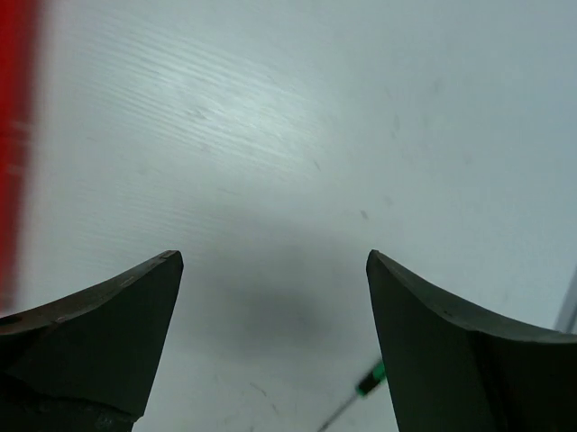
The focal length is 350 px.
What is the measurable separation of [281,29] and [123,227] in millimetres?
179

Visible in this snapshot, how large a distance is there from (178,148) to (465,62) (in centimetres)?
22.1

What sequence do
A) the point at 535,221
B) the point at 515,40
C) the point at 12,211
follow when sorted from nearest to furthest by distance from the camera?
the point at 12,211, the point at 515,40, the point at 535,221

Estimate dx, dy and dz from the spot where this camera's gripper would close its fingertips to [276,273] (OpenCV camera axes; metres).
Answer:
(-0.003, 0.023, 0.120)

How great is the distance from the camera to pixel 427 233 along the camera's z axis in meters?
0.278

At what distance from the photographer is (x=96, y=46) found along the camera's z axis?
233 mm

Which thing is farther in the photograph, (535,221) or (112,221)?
(535,221)

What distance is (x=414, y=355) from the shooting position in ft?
0.317

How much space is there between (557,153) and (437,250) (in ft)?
0.408

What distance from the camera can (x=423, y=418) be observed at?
9.1cm

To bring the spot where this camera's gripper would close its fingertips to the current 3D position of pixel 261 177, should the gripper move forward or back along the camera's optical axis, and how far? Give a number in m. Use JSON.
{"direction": "forward", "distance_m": 0.108}

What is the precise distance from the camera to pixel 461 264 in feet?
0.935

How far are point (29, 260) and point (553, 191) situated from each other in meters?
0.406

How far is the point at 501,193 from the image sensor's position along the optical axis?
280 millimetres

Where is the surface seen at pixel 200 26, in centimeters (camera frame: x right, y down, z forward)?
(-6.0, -13.3, 23.8)

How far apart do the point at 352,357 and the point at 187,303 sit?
139mm

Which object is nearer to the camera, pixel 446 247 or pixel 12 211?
pixel 12 211

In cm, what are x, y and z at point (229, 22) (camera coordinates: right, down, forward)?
(-4.1, -13.6, 24.0)

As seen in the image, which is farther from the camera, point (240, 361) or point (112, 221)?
point (240, 361)

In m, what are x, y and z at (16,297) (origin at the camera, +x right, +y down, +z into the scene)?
(-0.196, 0.055, 0.252)

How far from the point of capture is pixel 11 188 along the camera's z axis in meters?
0.239

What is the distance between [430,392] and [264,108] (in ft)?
0.696

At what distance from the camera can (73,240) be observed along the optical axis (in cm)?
25.0

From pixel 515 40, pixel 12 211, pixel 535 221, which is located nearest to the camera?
pixel 12 211

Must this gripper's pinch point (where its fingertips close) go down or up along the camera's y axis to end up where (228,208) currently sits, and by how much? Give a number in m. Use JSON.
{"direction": "up", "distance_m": 0.026}

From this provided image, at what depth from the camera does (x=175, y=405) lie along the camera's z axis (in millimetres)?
276

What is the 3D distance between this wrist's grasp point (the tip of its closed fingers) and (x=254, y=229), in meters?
0.116
